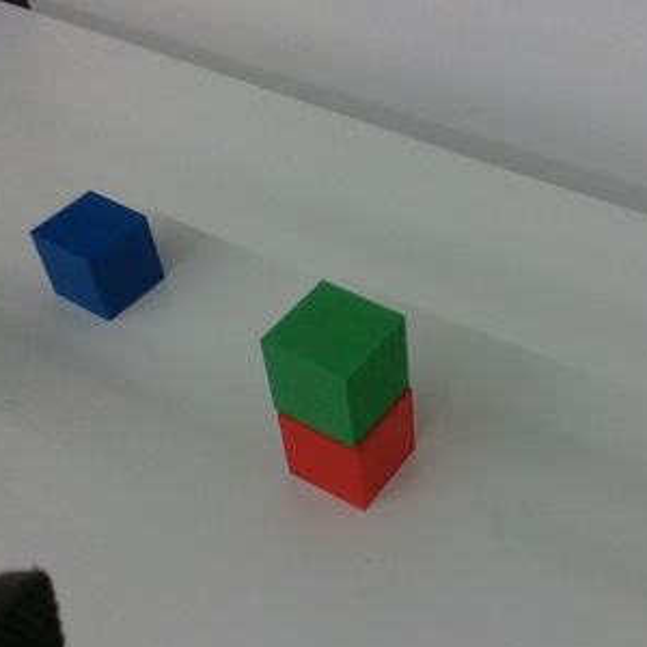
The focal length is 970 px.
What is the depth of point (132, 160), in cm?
72.1
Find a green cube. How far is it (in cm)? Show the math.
Pixel: (337, 343)
Opposite edges: (272, 329), (401, 393)
Apparent size = √((401 - 272)² + (393 - 329)²) = 144 px
Real size ≈ 7.1 cm
Distance = focal length · real size / apparent size = 970 · 7.1 / 144 = 47.8 cm
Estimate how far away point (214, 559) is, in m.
0.49
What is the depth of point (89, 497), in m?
0.52
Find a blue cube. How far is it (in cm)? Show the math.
Pixel: (95, 249)
Opposite edges: (66, 206), (133, 301)
Apparent size = √((133 - 66)² + (301 - 206)²) = 116 px
Real size ≈ 7.1 cm
Distance = focal length · real size / apparent size = 970 · 7.1 / 116 = 59.4 cm
